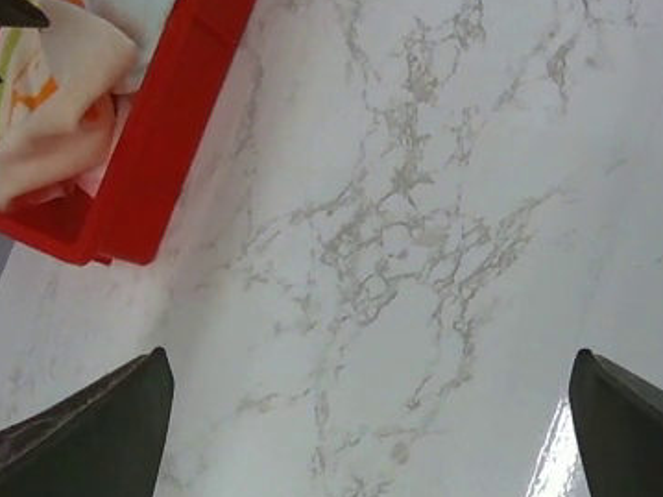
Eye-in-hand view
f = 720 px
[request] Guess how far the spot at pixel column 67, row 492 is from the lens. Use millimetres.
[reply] 103 mm
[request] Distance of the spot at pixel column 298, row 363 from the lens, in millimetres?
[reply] 499 mm
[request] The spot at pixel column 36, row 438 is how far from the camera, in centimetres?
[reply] 10.1 cm
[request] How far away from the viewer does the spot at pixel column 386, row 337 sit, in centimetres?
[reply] 46.3 cm
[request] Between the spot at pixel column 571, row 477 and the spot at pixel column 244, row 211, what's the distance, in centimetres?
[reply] 31.8 cm
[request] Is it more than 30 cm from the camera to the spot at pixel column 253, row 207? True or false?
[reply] true
